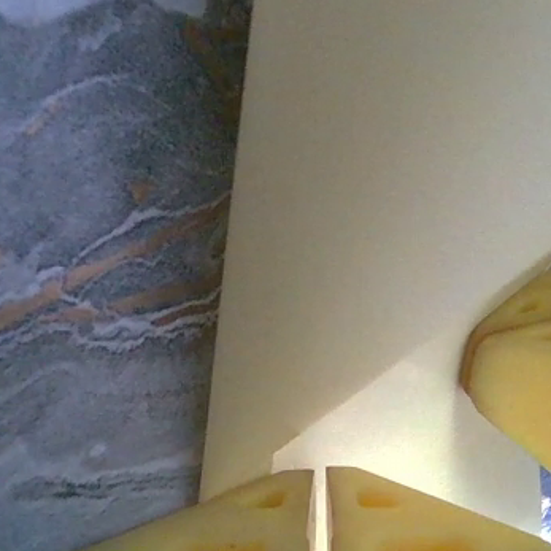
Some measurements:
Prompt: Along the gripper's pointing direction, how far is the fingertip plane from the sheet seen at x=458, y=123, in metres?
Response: 0.025 metres in the pointing direction.

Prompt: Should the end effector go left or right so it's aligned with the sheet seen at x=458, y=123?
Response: Right, as far as I can tell.

